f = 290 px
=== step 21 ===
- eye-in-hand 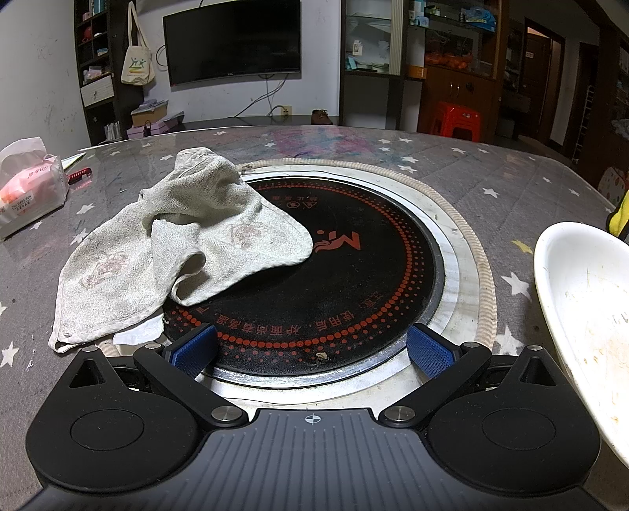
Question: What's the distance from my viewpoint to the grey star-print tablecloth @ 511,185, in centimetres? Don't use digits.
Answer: Thirty-two centimetres

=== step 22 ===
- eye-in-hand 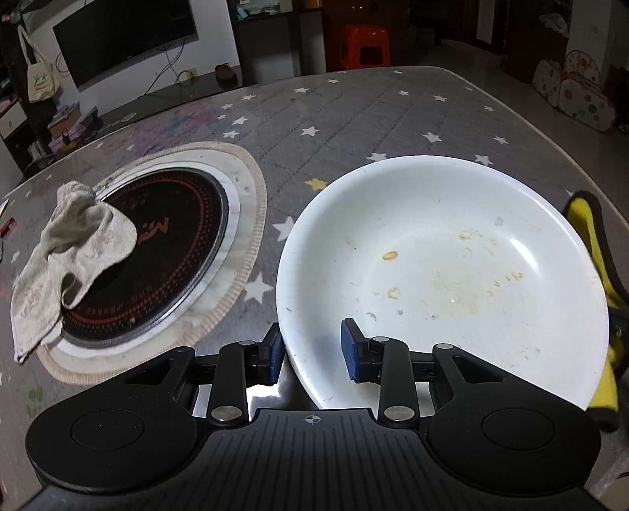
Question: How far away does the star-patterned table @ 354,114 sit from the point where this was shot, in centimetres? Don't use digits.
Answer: Thirty-six centimetres

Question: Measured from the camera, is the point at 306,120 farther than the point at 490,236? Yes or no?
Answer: Yes

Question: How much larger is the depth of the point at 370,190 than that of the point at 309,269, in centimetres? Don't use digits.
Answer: Three centimetres

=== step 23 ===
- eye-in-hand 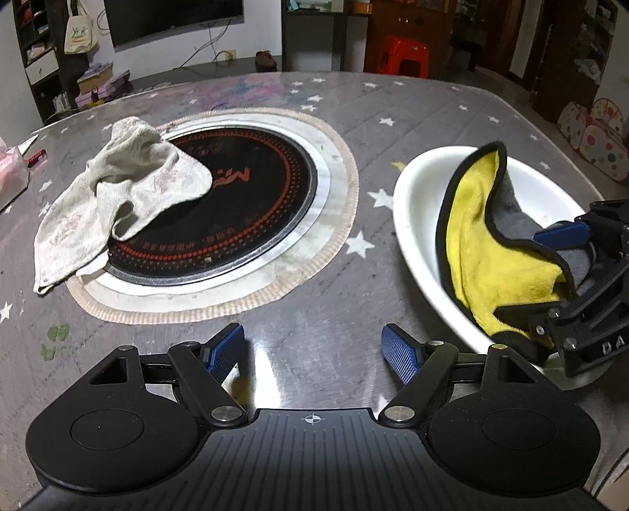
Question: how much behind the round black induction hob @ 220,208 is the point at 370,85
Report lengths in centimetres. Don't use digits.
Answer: Twenty centimetres

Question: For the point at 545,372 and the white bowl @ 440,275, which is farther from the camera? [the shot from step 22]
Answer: The white bowl @ 440,275

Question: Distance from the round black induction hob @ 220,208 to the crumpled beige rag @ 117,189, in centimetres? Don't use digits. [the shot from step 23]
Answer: Eleven centimetres

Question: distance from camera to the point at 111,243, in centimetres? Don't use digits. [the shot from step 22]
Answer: Twenty-six centimetres

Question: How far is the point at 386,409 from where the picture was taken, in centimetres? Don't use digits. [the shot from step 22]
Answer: Six centimetres

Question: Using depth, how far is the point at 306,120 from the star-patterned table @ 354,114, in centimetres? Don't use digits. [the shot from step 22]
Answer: Six centimetres

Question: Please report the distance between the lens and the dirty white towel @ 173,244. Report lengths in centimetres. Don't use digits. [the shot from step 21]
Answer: Eighteen centimetres

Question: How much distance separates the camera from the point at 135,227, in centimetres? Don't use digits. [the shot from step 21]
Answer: Twenty-two centimetres

